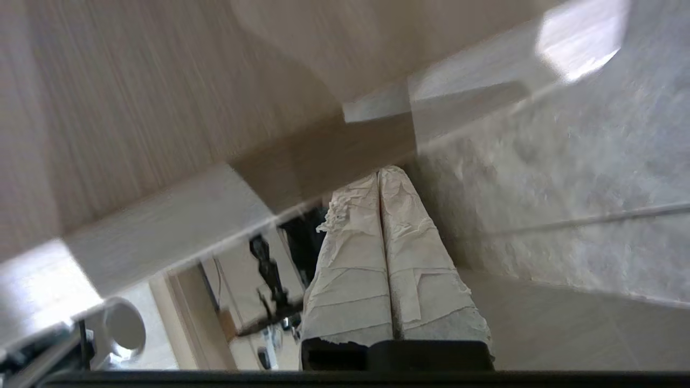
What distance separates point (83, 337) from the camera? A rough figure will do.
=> 56 cm
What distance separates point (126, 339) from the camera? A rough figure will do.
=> 65 cm
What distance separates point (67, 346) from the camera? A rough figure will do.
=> 52 cm
